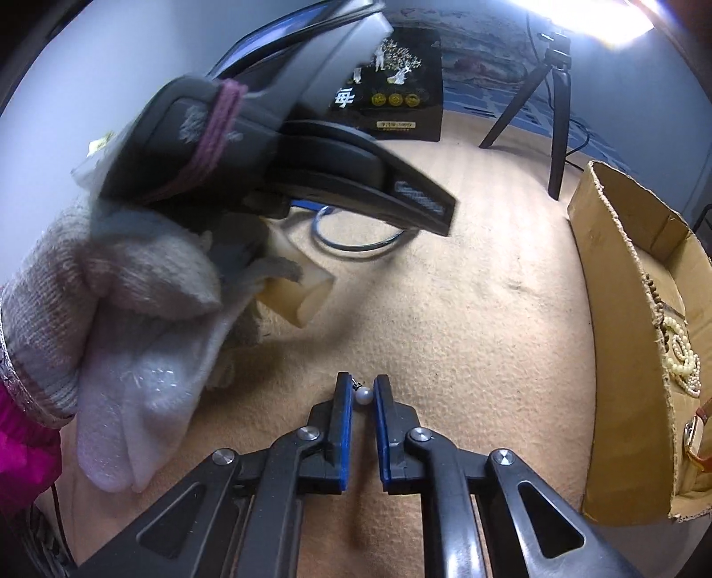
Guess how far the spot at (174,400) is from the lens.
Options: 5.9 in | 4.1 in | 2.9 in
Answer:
2.9 in
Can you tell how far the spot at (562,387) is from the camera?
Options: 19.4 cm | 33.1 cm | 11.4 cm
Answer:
11.4 cm
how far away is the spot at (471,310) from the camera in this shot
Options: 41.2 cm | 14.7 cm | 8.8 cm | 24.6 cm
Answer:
14.7 cm
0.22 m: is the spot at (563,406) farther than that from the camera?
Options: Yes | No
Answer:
No
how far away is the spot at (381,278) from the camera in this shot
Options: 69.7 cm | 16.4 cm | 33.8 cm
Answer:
16.4 cm
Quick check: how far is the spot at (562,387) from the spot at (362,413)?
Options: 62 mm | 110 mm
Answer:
110 mm
